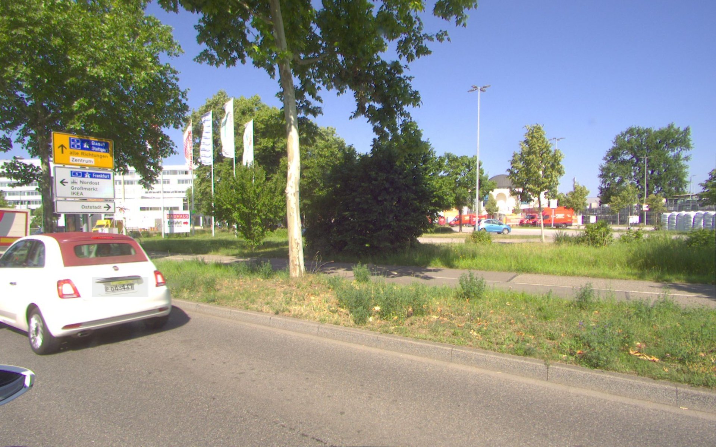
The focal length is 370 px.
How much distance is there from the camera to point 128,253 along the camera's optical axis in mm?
5953

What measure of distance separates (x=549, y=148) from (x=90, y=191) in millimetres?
21152

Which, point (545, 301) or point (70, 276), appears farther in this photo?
point (545, 301)

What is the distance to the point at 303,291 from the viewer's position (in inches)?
290

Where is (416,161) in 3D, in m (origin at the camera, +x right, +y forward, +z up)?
(2.35, 14.78, 2.67)

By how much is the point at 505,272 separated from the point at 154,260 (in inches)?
380

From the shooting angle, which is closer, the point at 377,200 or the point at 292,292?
the point at 292,292

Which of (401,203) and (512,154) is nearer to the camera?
(401,203)

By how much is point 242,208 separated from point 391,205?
31.2 ft

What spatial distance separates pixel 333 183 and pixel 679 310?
38.8ft

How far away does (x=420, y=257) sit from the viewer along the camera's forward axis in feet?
44.1

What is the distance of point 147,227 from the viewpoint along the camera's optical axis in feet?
145

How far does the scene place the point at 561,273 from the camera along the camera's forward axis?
1065 cm

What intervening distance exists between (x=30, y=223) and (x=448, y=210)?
48.0 ft

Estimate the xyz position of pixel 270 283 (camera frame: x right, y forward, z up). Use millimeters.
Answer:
(-2157, 8926, -1250)

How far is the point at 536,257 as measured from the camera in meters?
11.9

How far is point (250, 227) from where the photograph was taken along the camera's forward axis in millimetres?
21187

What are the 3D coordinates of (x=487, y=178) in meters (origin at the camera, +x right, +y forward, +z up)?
(13.00, 36.91, 5.02)

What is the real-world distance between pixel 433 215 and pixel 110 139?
15.0 meters

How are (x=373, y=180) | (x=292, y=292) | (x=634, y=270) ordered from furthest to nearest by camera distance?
(x=373, y=180) > (x=634, y=270) > (x=292, y=292)

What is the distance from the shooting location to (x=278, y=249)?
67.6 ft

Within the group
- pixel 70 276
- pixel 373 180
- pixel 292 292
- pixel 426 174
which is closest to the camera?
pixel 70 276

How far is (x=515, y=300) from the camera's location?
7.16 m
